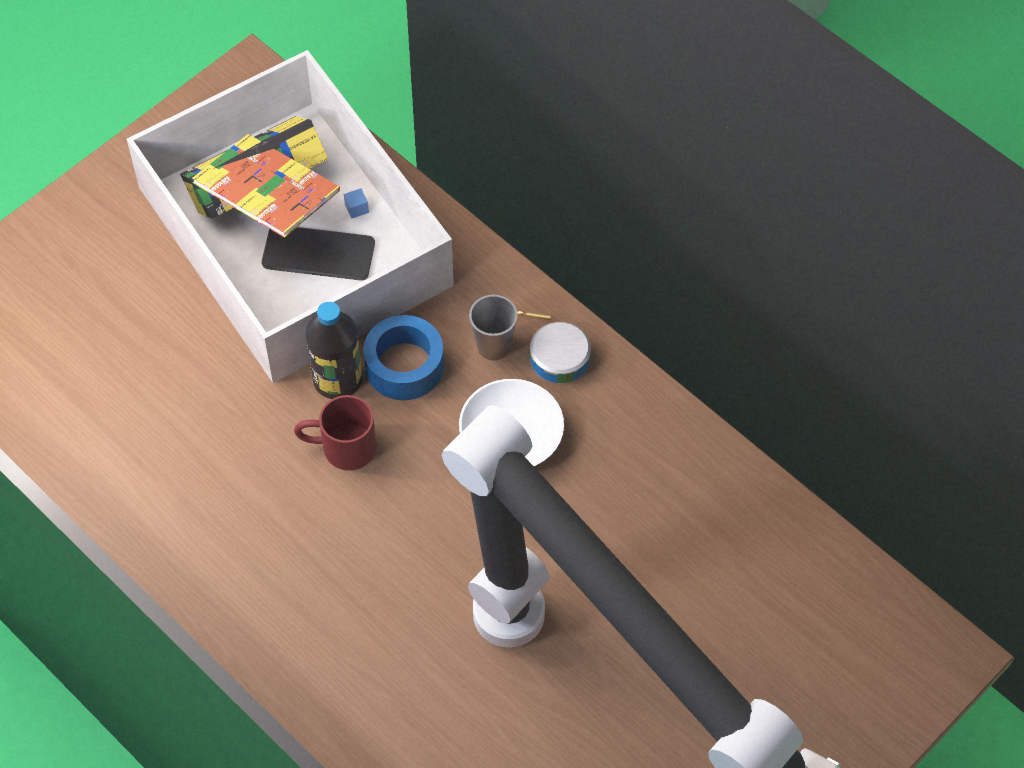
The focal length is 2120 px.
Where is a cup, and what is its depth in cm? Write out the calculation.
Position in the image: (493, 325)
Edge pixels: (493, 295), (493, 359)
Size in pixels = 359 − 295 = 64 px
True size ≈ 9.0 cm
Distance from the camera = focal length × true size ÷ size in pixels = 2120 × 9.0 ÷ 64 = 298.1 cm
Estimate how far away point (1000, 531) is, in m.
3.282
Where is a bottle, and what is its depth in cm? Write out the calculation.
Position in the image: (333, 352)
Edge pixels: (308, 353), (358, 345)
Size in pixels = √((358 − 308)² + (353 − 345)²) = 51 px
True size ≈ 6.9 cm
Distance from the camera = focal length × true size ÷ size in pixels = 2120 × 6.9 ÷ 51 = 286.8 cm
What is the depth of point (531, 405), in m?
2.949
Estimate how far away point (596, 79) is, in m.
3.298
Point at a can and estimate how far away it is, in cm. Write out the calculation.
Position in the image: (560, 352)
Edge pixels: (530, 352), (590, 352)
Size in pixels = 590 − 530 = 60 px
True size ≈ 8.4 cm
Distance from the camera = focal length × true size ÷ size in pixels = 2120 × 8.4 ÷ 60 = 296.8 cm
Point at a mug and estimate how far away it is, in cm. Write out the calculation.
Position in the image: (344, 432)
Edge pixels: (321, 411), (374, 454)
Size in pixels = √((374 − 321)² + (454 − 411)²) = 68 px
True size ≈ 9.3 cm
Distance from the camera = focal length × true size ÷ size in pixels = 2120 × 9.3 ÷ 68 = 289.9 cm
